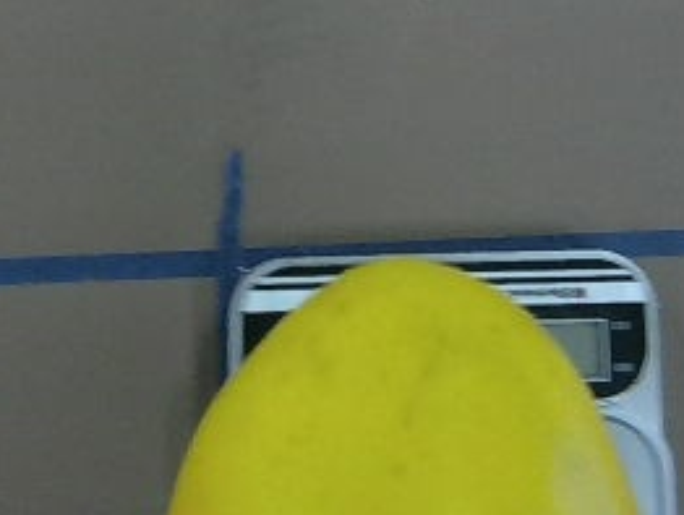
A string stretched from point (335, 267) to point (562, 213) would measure 9 centimetres.
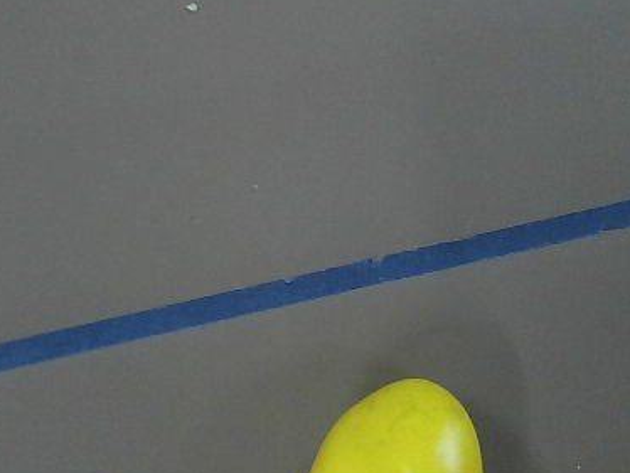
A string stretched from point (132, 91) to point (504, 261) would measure 15 centimetres.
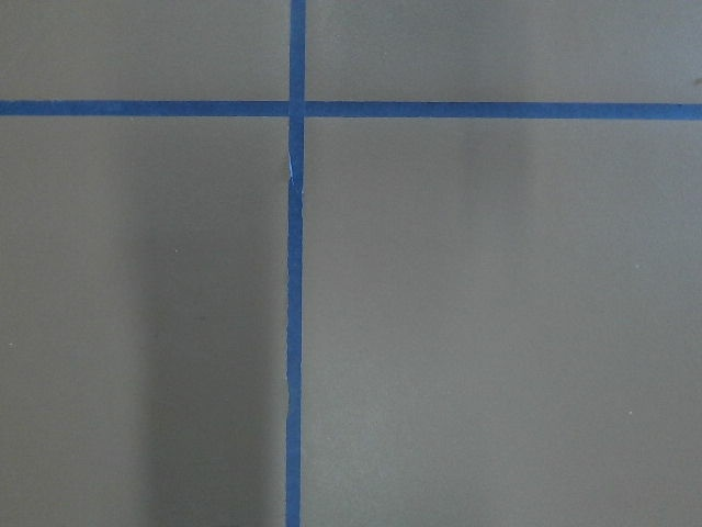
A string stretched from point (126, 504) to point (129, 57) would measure 30 centimetres.
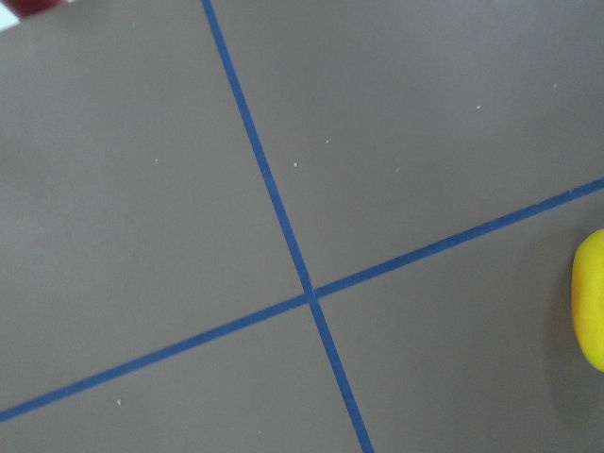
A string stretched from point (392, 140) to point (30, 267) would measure 39 centimetres.
